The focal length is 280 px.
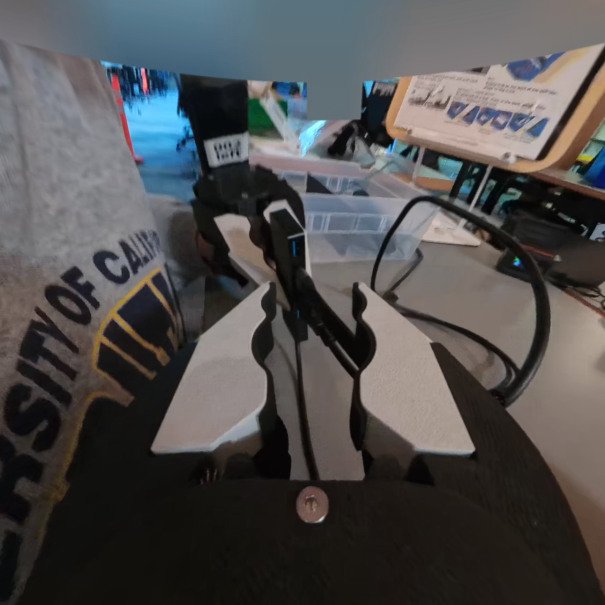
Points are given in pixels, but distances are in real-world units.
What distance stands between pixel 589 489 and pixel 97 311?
34.9cm

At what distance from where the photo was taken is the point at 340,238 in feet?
1.311

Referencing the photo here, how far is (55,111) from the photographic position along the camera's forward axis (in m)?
0.153

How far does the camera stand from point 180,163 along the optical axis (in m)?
3.386

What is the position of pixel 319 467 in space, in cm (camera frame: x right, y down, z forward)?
(1.2, 11.2, 18.7)

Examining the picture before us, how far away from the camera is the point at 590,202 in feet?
4.758

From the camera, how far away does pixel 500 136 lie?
0.501 meters

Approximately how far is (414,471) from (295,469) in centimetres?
14.4

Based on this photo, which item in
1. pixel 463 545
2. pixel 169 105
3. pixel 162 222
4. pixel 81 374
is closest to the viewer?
pixel 463 545

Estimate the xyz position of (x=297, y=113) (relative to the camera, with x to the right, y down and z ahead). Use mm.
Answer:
(-26, -1177, 1791)

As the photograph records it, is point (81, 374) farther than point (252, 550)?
Yes

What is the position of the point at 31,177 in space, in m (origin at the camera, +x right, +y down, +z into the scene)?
(-0.121, -0.055, 0.133)

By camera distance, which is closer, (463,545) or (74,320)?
(463,545)

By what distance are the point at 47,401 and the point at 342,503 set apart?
0.108 metres

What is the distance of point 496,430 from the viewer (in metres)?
0.064

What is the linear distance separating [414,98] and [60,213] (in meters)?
0.673

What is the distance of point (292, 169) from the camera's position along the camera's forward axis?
1.708 ft

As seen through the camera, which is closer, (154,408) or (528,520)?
(528,520)

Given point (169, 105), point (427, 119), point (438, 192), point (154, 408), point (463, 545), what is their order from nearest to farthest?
1. point (463, 545)
2. point (154, 408)
3. point (427, 119)
4. point (438, 192)
5. point (169, 105)

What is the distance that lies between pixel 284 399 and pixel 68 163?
199 mm

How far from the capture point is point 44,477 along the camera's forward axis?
92 mm

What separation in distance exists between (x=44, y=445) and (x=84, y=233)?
4.16 inches

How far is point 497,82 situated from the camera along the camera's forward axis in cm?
49.8
